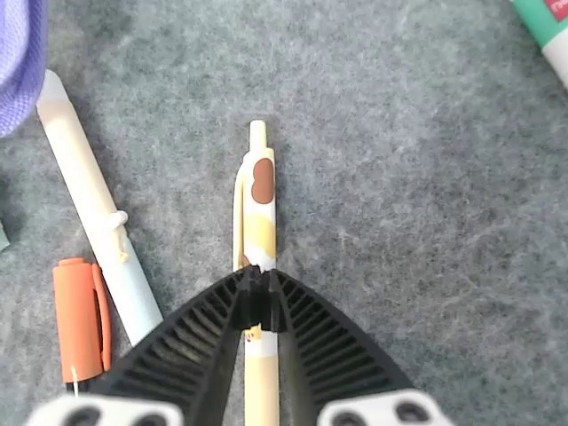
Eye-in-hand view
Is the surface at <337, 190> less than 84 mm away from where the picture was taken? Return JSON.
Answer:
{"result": false}
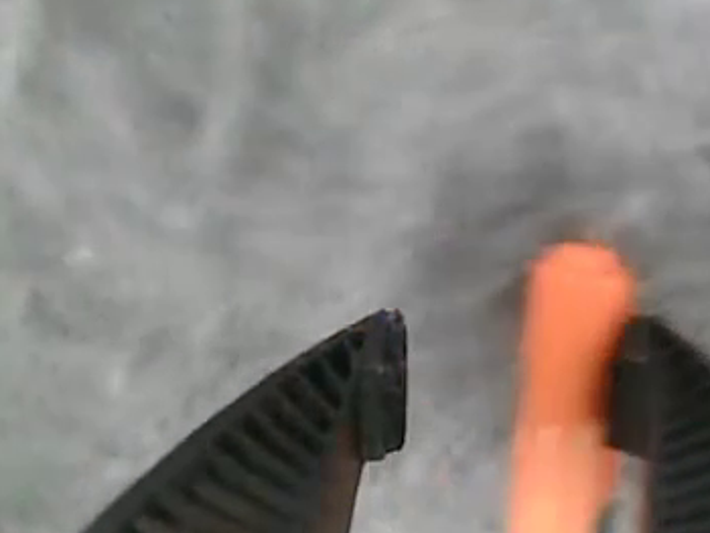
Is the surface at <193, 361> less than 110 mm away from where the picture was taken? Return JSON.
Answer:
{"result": false}
